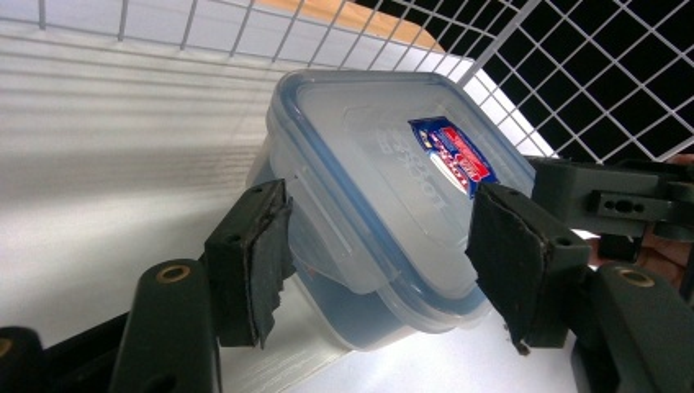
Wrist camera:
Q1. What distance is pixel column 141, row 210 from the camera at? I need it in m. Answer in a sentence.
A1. Pixel column 141, row 210 sits 0.116 m from the camera.

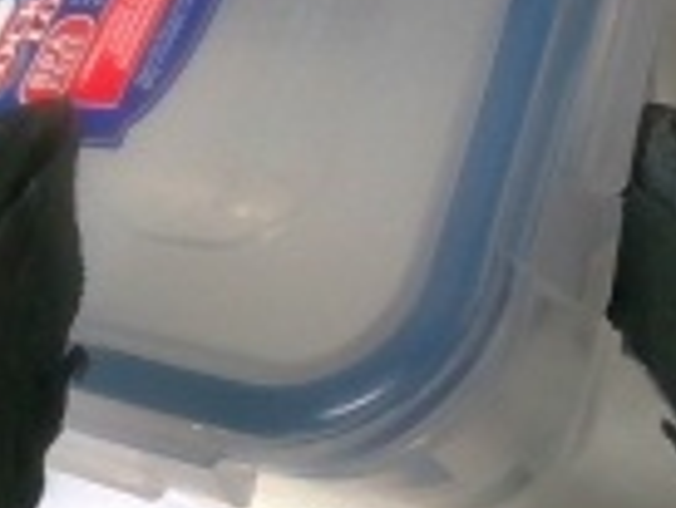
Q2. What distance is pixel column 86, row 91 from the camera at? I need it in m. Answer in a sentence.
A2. Pixel column 86, row 91 sits 0.122 m from the camera.

